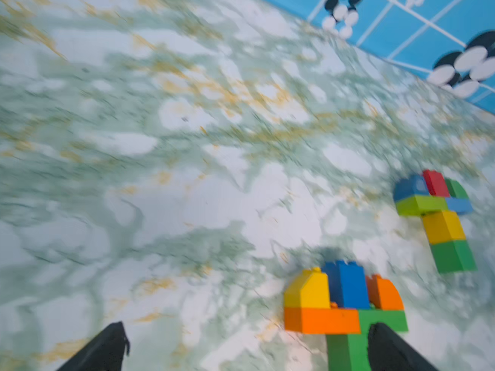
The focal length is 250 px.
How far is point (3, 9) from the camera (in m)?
0.245
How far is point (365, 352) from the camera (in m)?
0.236
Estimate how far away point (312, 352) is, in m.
0.248
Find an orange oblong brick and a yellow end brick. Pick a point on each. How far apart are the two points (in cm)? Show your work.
Orange oblong brick: at (311, 321), depth ≈ 22.8 cm
Yellow end brick: at (309, 289), depth ≈ 23.7 cm
Difference across the image ≈ 2.3 cm
Depth difference = 23.7 − 22.8 = 0.9 cm
Total distance = √(difference across the image² + depth difference²) = √(2.3² + 0.9²) = 2.5 cm
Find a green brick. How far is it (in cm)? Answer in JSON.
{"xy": [452, 253], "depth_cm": 33.8}
